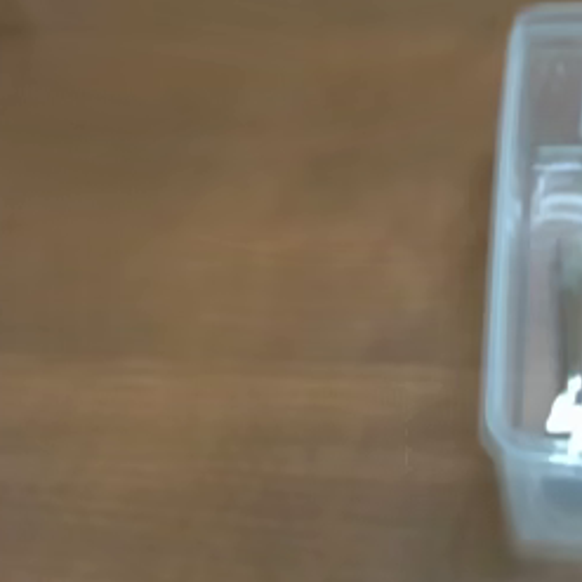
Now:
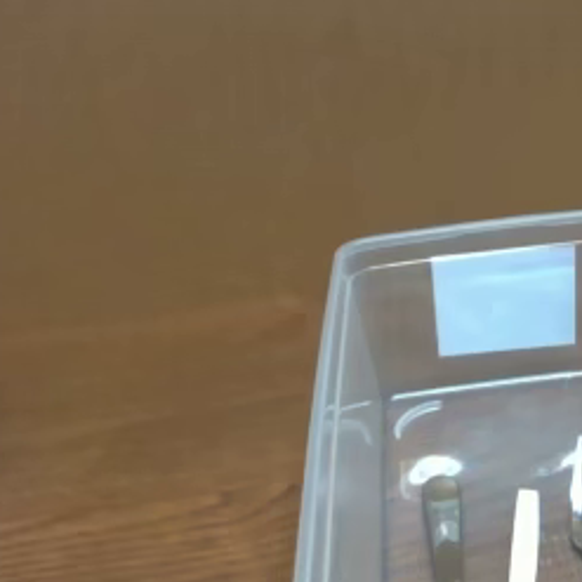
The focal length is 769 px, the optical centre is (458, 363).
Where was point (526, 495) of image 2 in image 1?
out of view
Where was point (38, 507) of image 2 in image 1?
[251, 208]
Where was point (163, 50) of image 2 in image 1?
out of view
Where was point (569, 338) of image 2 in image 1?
out of view
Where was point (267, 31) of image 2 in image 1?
out of view
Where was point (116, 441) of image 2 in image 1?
[304, 157]
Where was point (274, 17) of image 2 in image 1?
out of view
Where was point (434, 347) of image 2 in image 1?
out of view
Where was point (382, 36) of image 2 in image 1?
out of view
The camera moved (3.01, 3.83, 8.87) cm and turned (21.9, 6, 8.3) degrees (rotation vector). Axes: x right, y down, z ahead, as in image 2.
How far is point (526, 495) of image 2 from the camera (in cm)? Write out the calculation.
Same point in image 1: out of view, so can't triangulate
Depth ≈ 37.1 cm
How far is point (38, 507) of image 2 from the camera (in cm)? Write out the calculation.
Same point in image 1: (251, 208)
Lens distortion: small
Corrected for the turn = (251, 208) rotated by (-21.9, -6, -8.3) degrees = (161, 544)
Shift in x = 161 − 38 = 123 px
Pixels from centre = 161 − 458 = -297 px
Depth = (focal length × move right − pixels from centre × move ahead) / shift = (769 × 3.01 − (-297) × 8.87) / 123 = (2314.69 − (-2634.39)) / 123 = 4949.08 / 123 = 40.2 cm
